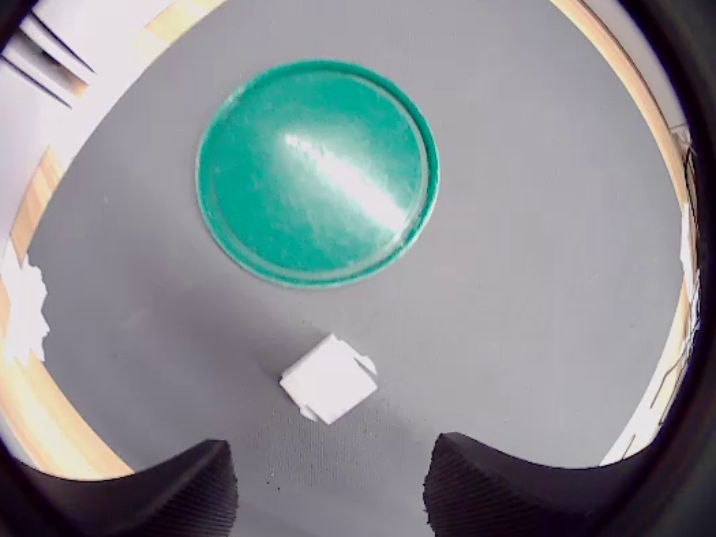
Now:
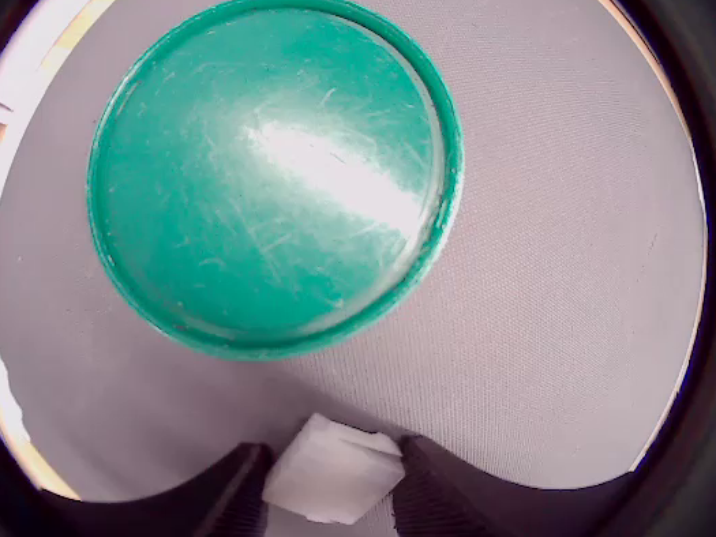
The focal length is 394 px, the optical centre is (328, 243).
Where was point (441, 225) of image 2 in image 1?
[415, 230]
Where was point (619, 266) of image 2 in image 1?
[547, 284]
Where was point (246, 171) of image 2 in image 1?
[310, 178]
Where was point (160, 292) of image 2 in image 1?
[243, 239]
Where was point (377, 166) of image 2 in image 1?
[385, 191]
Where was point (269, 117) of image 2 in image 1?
[328, 149]
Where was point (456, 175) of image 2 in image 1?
[430, 203]
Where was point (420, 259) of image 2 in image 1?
[401, 247]
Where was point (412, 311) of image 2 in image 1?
[391, 277]
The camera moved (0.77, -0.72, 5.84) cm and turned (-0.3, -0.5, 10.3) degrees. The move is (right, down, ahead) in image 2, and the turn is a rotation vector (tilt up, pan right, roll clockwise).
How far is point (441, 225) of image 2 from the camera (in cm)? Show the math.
Same point in image 1: (415, 230)
Lens distortion: small
With the camera's turn undone = (415, 230) rotated by (0.3, 0.5, -10.3) degrees = (415, 212)
Parallax in x = 415 - 441 = -26 px
Pixels from centre = 415 - 328 = 87 px
Depth = (focal length * move right - pixels from centre * move ahead) / parallax = (394 * 0.77 - 87 * 5.84) / (-26) = (303.38 - 508.08) / (-26) = -204.7 / (-26) = 7.9 cm
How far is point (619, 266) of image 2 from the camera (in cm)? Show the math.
Same point in image 1: (547, 284)
Lens distortion: too large to triangulate
Estimated depth: about 7.8 cm
